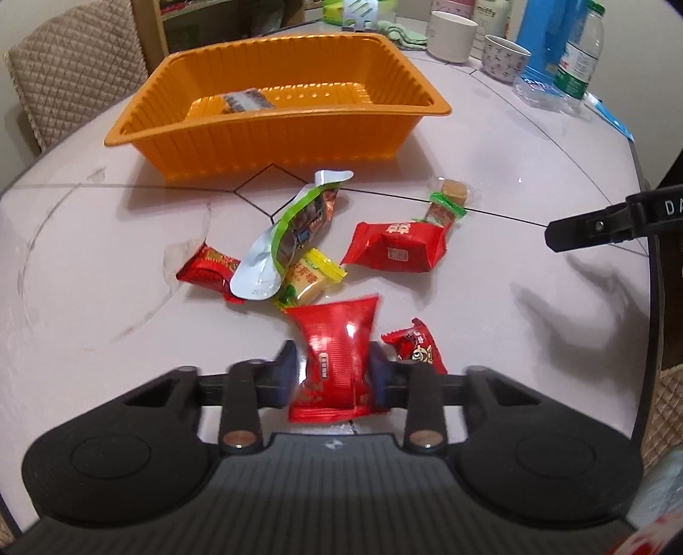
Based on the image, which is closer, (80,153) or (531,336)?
(531,336)

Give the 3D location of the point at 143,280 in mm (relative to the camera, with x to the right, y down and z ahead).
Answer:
(-137, 7, 200)

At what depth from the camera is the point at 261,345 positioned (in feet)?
0.59

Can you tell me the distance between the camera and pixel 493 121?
339 millimetres

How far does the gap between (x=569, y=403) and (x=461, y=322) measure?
0.340 ft

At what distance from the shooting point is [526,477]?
4.2 centimetres

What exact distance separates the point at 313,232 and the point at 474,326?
0.12 meters

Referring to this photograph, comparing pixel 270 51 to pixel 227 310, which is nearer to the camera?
pixel 227 310

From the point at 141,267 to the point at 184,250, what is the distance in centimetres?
3.7

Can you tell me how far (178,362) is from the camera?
0.561 ft

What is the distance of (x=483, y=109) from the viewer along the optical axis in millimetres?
353

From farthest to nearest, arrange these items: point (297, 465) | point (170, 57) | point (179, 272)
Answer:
point (170, 57) → point (179, 272) → point (297, 465)

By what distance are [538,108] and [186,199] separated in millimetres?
516

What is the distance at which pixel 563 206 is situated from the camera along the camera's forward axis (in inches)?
10.25

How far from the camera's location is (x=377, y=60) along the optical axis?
0.31m

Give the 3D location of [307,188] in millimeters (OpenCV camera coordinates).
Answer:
(-20, -63, 243)

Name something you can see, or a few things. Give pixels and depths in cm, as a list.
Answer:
- red snack packet (337, 341): 14.5 cm
- white table (512, 273): 21.5 cm
- small red candy (416, 348): 16.2 cm
- silver-green pouch (290, 238): 17.5 cm
- dark wrapped snack (247, 102): 28.1 cm
- orange basket (273, 127): 22.0 cm

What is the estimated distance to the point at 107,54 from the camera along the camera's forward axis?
0.62 meters
